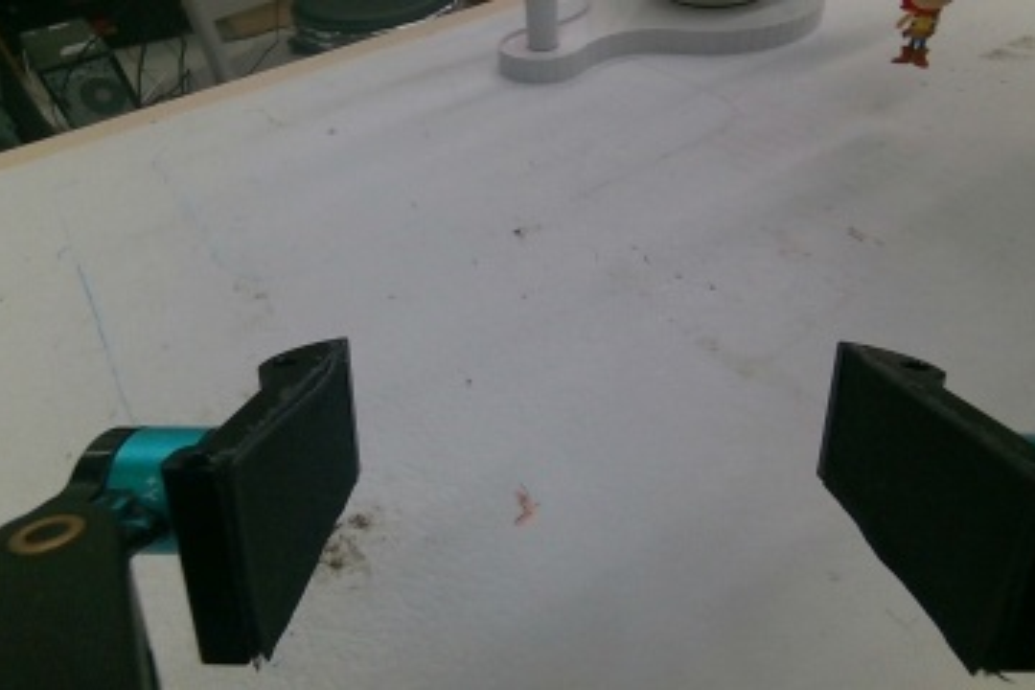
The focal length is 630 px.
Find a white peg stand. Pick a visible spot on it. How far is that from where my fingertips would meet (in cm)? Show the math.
Where the fingertips would meet: at (582, 386), depth ≈ 11.4 cm
White peg stand: at (582, 33), depth ≈ 41.0 cm
Forward = object depth - fingertip depth = 41.0 - 11.4 = 29.6 cm
Right of the fingertips ≈ 2.5 cm
Down from the fingertips ≈ -21.3 cm
Total distance = sqrt(forward^2 + right^2 + down^2) = sqrt(29.6^2 + 2.5^2 + (-21.3)^2) = 36.6 cm
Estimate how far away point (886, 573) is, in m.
0.17
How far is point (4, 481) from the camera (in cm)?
20.6
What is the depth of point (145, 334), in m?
0.25
